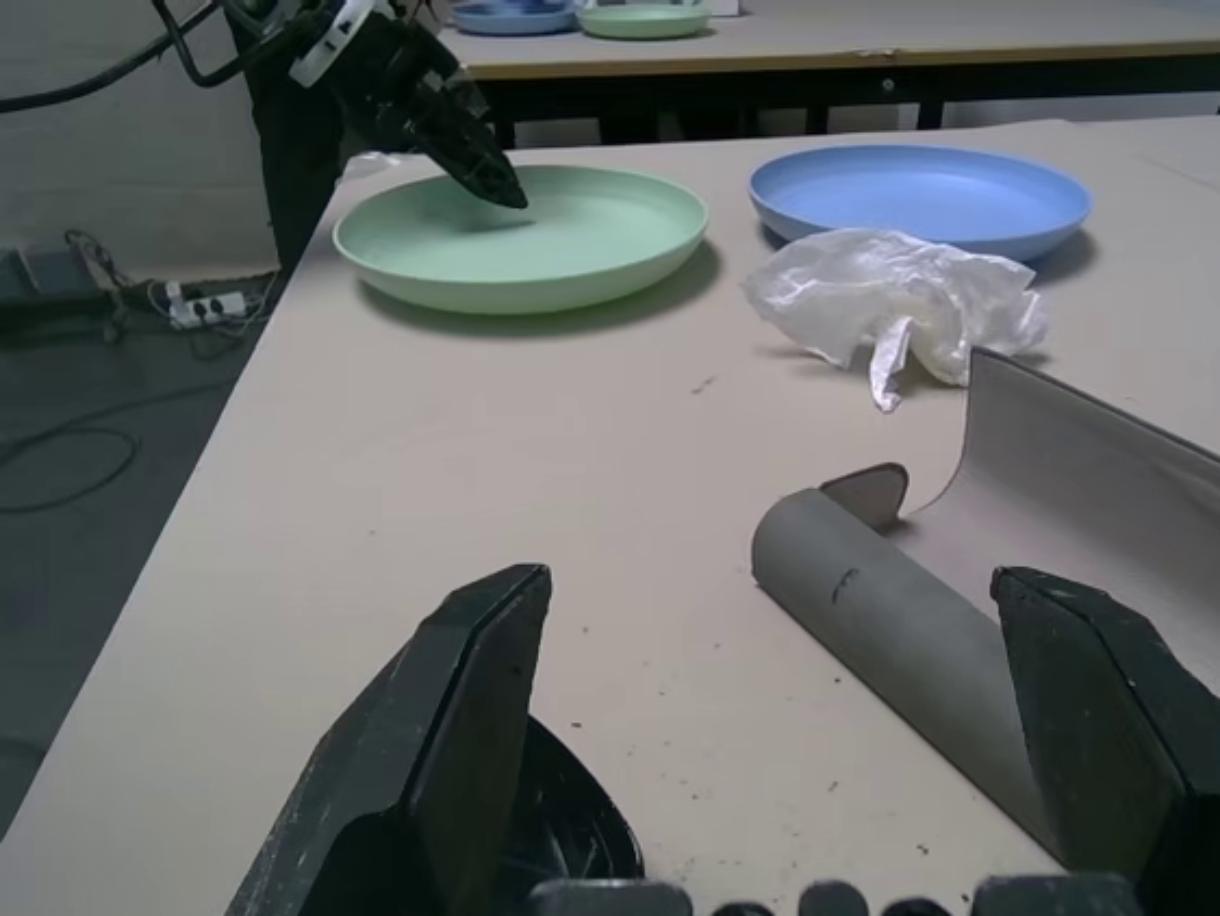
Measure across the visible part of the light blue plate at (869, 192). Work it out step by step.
True span ≈ 18.3 cm
Edges: (752, 182), (1085, 213)
Span in the image = sqrt((1085 - 752)^2 + (213 - 182)^2) = 334 px
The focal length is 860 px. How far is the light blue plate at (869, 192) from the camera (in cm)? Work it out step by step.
Distance from the camera = focal length * true span / span in the image = 860 * 18.3 / 334 = 47.1 cm
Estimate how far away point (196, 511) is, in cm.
26.3
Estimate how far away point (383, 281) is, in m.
0.386
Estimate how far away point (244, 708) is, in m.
0.201
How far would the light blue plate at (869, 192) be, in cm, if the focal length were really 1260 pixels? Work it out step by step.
Distance from the camera = focal length * true span / span in the image = 1260 * 18.3 / 334 = 69.0 cm
